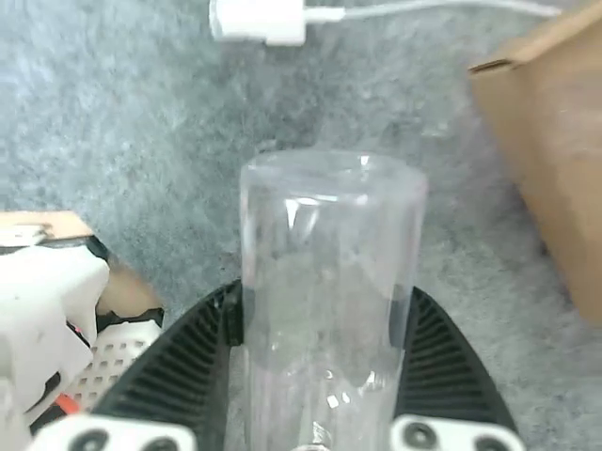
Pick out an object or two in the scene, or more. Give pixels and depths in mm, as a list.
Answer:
- white plug (259, 21): 198 mm

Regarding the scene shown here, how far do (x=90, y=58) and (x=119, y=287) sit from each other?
119 millimetres

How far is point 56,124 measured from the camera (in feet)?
0.708

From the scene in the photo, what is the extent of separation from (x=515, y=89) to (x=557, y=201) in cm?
5.8

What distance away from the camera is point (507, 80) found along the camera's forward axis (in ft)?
0.601

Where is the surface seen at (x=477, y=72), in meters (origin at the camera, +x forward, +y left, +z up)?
(0.203, -0.079, 0.073)

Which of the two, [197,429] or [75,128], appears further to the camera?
[75,128]

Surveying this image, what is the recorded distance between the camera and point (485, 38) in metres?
0.205

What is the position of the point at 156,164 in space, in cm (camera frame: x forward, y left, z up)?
(22.0, 8.0, 3.2)

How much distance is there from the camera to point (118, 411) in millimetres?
80

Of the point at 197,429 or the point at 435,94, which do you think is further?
the point at 435,94

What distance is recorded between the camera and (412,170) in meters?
0.221

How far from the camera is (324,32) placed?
0.204 metres

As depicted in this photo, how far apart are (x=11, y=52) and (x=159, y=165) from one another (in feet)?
0.291

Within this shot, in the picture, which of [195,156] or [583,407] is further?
[583,407]

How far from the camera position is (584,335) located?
240 mm

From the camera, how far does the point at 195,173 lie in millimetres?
221

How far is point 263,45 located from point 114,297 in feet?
0.512
